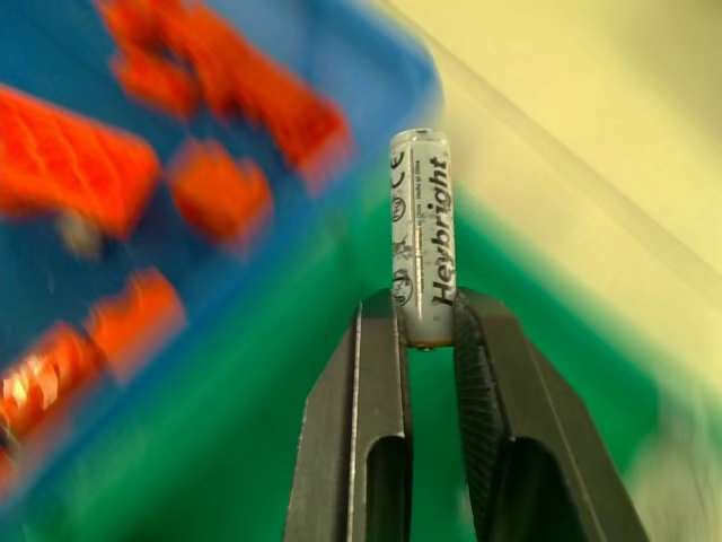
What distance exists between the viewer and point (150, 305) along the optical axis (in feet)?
0.48

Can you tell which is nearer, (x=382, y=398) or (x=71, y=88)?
(x=382, y=398)

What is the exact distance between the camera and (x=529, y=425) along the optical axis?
2.32 inches

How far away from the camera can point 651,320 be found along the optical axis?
0.20m

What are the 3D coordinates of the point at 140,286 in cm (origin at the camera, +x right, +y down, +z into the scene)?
(-7.7, 0.6, 15.9)

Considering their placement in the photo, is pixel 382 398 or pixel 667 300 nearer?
pixel 382 398

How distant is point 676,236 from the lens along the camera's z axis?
0.22 metres

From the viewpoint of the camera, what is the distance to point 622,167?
233 millimetres

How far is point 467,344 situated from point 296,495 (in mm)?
38

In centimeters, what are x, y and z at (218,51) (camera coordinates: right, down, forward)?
(-5.7, -9.1, 18.3)

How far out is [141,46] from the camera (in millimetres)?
188

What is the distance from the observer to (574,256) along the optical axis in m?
0.21

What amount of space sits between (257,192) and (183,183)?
2.8 cm

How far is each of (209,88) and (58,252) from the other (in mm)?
87

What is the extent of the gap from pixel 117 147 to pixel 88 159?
0.01m

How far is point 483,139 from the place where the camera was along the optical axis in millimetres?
222

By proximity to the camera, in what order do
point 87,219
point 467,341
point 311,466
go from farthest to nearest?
point 87,219, point 467,341, point 311,466

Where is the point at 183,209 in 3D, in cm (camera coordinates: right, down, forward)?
(-6.5, -2.3, 16.8)

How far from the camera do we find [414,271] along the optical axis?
0.303 feet

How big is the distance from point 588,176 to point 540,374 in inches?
7.74

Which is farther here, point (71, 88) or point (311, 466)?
point (71, 88)

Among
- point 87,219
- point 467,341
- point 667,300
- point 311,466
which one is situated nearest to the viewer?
point 311,466

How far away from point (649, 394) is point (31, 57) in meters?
0.27
